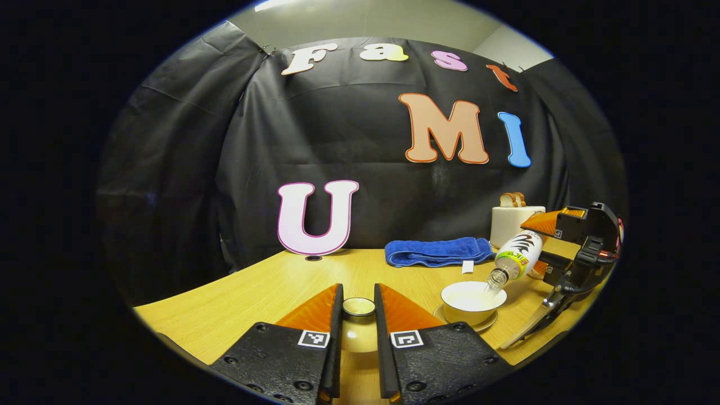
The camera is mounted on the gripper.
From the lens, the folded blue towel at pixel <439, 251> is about 46 cm away.
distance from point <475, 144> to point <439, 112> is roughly 18 cm
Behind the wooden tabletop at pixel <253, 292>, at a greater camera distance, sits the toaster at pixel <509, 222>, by 16 cm.
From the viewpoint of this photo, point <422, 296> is 26 cm away.
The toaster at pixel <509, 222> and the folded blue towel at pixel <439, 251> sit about 25 cm from each other.
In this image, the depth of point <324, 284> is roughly 32 cm.
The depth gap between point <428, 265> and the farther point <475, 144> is 10 cm.
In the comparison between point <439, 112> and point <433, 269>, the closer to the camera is point <433, 269>.
